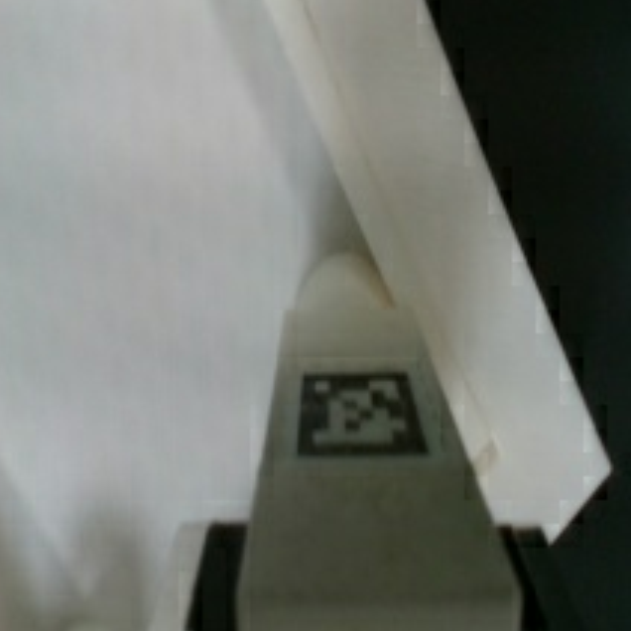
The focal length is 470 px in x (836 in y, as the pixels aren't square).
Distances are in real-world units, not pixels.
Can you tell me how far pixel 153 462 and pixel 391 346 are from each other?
0.09m

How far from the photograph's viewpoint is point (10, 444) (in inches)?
6.09

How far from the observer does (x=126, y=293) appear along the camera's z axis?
0.14m

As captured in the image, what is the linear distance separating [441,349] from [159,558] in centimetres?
10.2

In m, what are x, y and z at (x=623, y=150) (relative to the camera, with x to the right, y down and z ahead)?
(0.084, -0.025, 0.126)

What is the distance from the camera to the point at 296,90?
0.13 m

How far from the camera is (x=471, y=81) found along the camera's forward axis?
126mm

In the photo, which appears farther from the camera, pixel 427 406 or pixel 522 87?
pixel 522 87

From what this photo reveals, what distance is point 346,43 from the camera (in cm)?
10.2

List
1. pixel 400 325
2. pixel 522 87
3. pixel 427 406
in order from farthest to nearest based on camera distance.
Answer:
pixel 522 87, pixel 400 325, pixel 427 406

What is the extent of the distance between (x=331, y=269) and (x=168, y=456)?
0.212 ft

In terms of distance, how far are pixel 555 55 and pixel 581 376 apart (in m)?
0.05

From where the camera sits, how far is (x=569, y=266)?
13.3 cm

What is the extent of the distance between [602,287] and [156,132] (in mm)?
129

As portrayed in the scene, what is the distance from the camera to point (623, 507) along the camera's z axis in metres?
0.14

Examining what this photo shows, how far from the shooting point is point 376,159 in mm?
106

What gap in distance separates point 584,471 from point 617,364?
33 millimetres

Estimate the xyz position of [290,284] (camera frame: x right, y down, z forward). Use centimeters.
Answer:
(-0.7, -0.5, 13.8)

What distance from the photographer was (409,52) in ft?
0.33

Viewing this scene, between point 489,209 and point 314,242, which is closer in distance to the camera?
point 489,209

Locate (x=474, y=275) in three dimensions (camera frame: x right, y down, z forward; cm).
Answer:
(3.7, -0.5, 10.9)

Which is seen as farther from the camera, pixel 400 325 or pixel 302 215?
pixel 302 215

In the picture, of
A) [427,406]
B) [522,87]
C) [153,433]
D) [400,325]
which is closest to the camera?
[427,406]
